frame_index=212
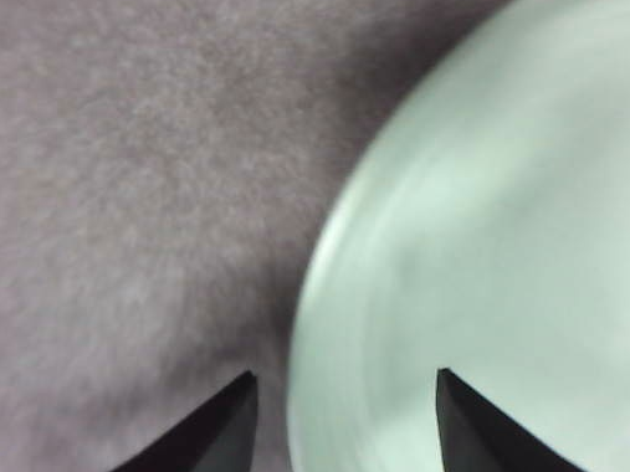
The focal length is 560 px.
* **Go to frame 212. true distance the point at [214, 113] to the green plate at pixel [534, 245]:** 88 mm
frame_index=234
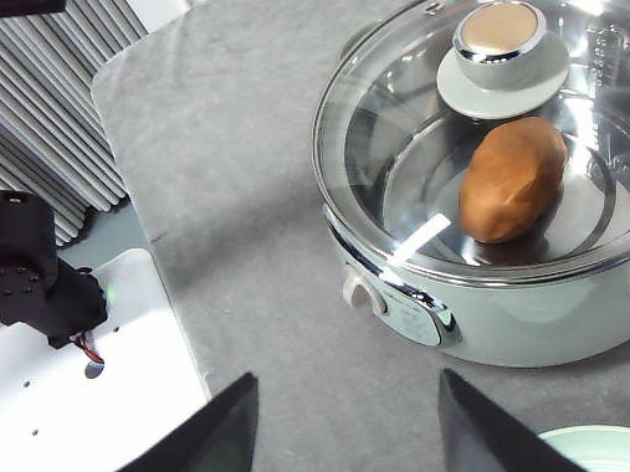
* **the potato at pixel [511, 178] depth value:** 346 mm
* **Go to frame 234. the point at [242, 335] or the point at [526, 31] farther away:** the point at [242, 335]
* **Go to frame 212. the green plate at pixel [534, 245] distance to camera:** 147 mm
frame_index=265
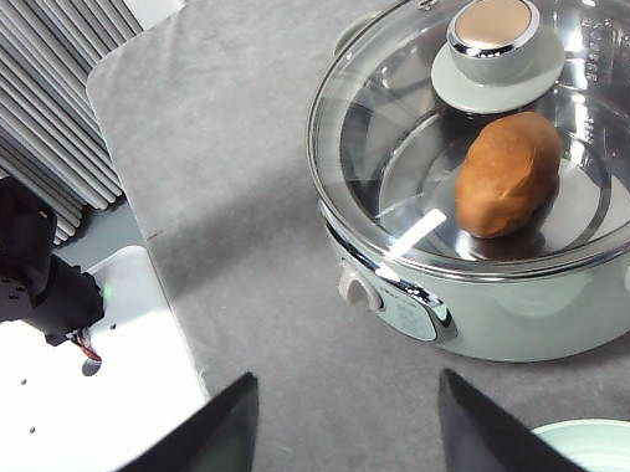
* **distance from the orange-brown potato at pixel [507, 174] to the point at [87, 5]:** 1235 mm
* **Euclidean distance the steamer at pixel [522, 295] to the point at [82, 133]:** 1469 mm
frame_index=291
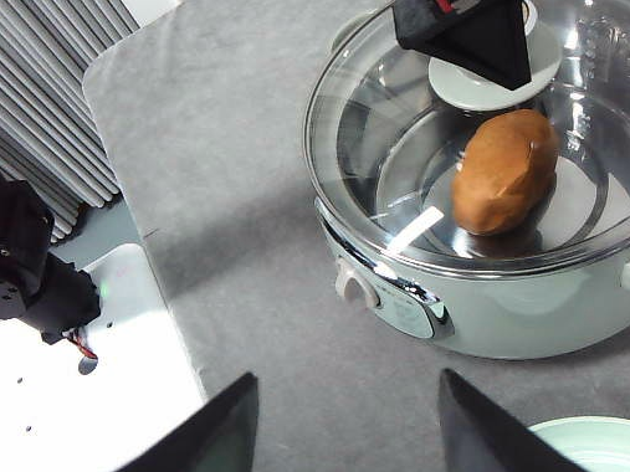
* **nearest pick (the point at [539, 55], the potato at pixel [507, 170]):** the point at [539, 55]
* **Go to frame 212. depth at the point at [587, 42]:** 132 mm
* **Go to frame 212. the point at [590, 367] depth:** 161 mm
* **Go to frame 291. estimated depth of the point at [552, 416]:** 356 mm
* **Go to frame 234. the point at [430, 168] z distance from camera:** 450 mm
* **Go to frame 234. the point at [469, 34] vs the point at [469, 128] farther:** the point at [469, 128]
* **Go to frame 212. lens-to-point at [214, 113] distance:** 128 mm
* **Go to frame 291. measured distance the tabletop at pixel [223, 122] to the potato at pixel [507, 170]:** 355 mm
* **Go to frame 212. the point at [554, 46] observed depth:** 130 mm
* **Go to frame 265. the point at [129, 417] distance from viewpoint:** 463 mm
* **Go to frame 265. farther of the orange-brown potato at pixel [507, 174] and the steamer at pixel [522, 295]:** the orange-brown potato
